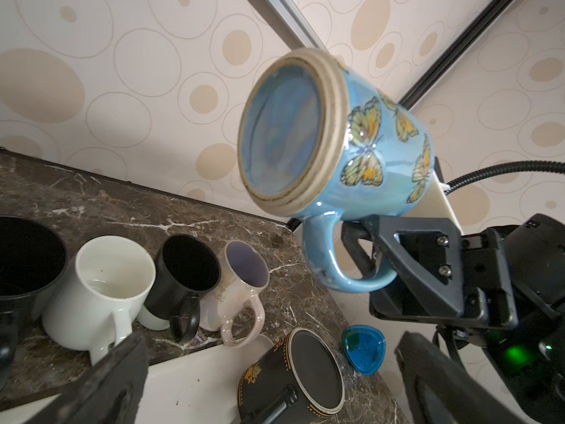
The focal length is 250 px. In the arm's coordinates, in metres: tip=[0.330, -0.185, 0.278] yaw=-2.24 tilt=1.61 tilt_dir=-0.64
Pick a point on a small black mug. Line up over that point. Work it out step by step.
Small black mug: at (185, 276)
Going straight down, the gripper lands: below the picture
Offset right in the picture ≈ 0.001 m
Offset up in the picture ≈ 0.250 m
Picture right, in the arm's axes = (cos(yaw), sin(yaw)) = (cos(-2.24), sin(-2.24)) = (-0.620, -0.784)
Picture up, in the arm's axes = (-sin(yaw), cos(yaw)) = (0.784, -0.620)
Move = offset right * picture right + offset up * picture up = 0.001 * (-0.620, -0.784) + 0.250 * (0.784, -0.620) = (0.195, -0.156) m
Goal = tip + move = (0.330, -0.185) + (0.195, -0.156) = (0.525, -0.341) m
Distance to move = sqrt(0.195^2 + (-0.156)^2) = 0.250 m
Already lined up (within 0.02 m)? 0.250 >= 0.02, so no
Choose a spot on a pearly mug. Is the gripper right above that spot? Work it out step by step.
Pearly mug: at (241, 287)
Going straight down, the gripper lands: below the picture
Offset right in the picture ≈ 0.067 m
Offset up in the picture ≈ 0.219 m
Picture right, in the arm's axes = (cos(yaw), sin(yaw)) = (cos(-2.24), sin(-2.24)) = (-0.620, -0.784)
Picture up, in the arm's axes = (-sin(yaw), cos(yaw)) = (0.784, -0.620)
Move = offset right * picture right + offset up * picture up = 0.067 * (-0.620, -0.784) + 0.219 * (0.784, -0.620) = (0.130, -0.188) m
Goal = tip + move = (0.330, -0.185) + (0.130, -0.188) = (0.460, -0.373) m
Distance to move = sqrt(0.130^2 + (-0.188)^2) = 0.229 m
Lined up (within 0.02 m)? 0.229 >= 0.02, so no
